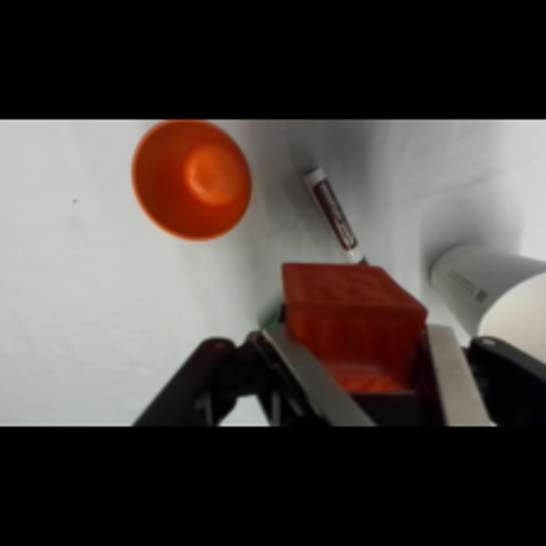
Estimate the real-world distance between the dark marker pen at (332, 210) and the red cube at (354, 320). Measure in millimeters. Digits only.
170
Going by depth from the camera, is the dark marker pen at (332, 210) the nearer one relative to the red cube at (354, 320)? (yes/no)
No.
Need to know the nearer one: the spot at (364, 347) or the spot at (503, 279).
spot at (364, 347)
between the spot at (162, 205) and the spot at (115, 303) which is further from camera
spot at (115, 303)
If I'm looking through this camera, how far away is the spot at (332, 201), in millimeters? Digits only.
258
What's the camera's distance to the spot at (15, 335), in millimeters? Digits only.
330
